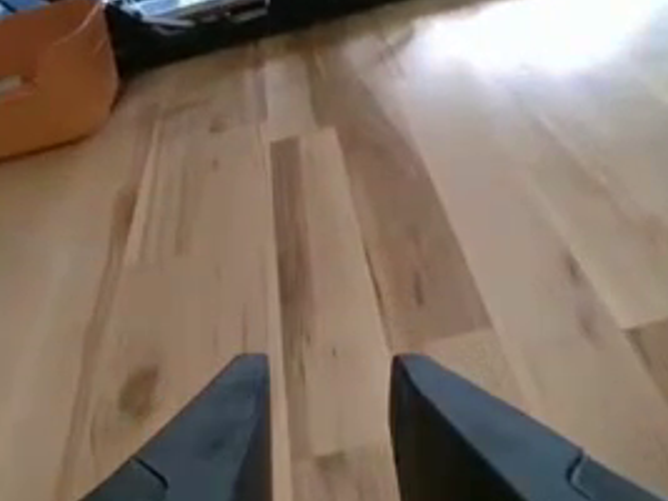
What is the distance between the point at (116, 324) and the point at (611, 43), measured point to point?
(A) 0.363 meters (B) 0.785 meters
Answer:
A
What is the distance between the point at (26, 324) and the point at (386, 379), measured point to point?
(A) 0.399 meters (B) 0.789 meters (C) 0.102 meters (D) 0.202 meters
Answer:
D
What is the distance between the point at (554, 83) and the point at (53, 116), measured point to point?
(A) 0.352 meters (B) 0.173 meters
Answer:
A
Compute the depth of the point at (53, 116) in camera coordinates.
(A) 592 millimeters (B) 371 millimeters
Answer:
A
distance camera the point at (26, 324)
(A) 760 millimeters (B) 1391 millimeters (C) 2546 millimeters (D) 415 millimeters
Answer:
D
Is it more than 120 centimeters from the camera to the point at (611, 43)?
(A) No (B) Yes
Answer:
A
